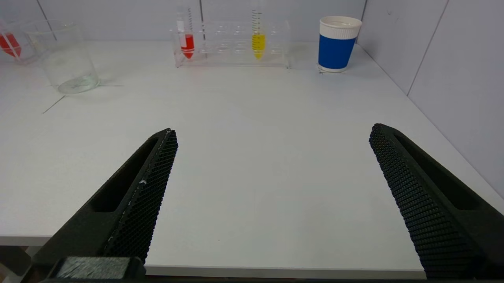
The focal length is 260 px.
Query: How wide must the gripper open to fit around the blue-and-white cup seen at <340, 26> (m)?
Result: Around 0.063 metres.
